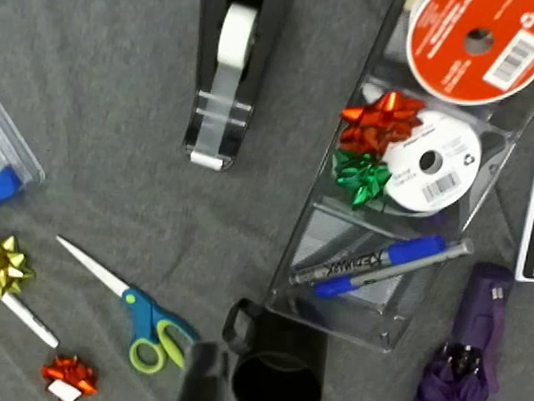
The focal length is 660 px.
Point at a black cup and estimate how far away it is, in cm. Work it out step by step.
Pixel: (279, 346)
Endpoints: (230, 348), (321, 388)
Span in pixels = √((321 − 230)² + (388 − 348)²) = 99 px
True span ≈ 9.3 cm
Depth = focal length × true span ÷ span in pixels = 660 × 9.3 ÷ 99 = 62.0 cm
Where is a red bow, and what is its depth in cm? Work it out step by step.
Pixel: (382, 122)
Endpoints: (341, 141), (417, 112)
Span in pixels = √((417 − 341)² + (141 − 112)²) = 81 px
True span ≈ 6.2 cm
Depth = focal length × true span ÷ span in pixels = 660 × 6.2 ÷ 81 = 50.5 cm
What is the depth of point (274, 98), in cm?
55.2
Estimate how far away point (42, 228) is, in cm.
65.0
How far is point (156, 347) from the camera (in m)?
0.701
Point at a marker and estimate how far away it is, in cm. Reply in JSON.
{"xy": [327, 289], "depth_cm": 61.7}
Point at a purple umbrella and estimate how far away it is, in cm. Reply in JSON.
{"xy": [458, 386], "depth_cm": 64.3}
